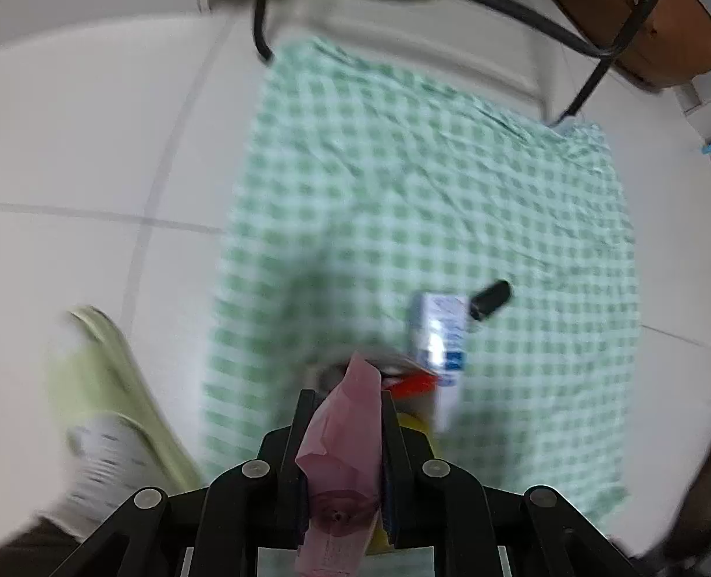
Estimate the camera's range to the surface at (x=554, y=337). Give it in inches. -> 16.3 inches.
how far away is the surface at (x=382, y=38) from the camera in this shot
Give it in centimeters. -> 44.7 centimeters.
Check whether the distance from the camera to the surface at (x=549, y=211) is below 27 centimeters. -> No.
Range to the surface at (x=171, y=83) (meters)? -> 0.360 meters.
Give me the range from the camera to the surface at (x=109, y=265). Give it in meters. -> 0.313 meters.
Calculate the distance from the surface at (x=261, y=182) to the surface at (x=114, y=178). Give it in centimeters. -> 17.5 centimeters.
